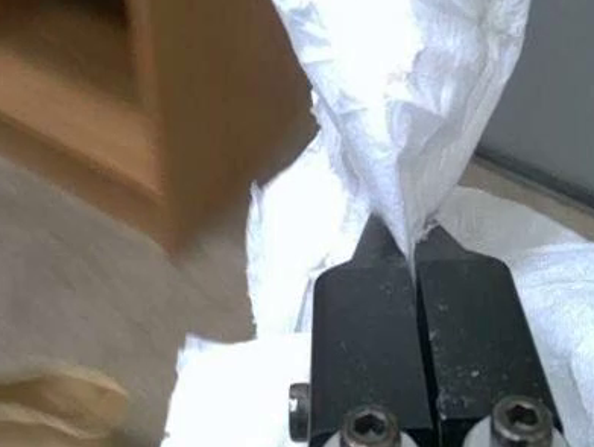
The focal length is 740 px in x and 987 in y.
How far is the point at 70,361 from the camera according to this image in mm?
717

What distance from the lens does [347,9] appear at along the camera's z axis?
149mm

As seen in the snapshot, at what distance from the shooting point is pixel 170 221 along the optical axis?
0.77 metres

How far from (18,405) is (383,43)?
0.55 meters

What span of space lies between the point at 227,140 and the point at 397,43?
27.40 inches

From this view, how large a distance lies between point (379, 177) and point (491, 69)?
1.17 inches

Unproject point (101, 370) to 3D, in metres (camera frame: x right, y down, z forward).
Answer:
(-0.185, 0.105, 0.708)

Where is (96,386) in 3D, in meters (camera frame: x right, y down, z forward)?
(-0.162, 0.100, 0.606)

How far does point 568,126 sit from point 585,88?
0.04 metres

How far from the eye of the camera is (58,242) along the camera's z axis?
824 millimetres

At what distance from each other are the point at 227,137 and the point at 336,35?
68.7 centimetres

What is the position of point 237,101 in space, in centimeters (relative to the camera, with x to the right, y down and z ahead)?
(-6.5, -10.2, 82.9)

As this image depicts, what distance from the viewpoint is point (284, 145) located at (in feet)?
3.03

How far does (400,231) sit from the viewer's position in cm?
14.1

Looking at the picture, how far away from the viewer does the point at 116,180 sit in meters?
0.81

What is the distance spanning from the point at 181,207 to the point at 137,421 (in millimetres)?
188

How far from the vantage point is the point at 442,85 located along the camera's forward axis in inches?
5.70

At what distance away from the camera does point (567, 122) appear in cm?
81.0
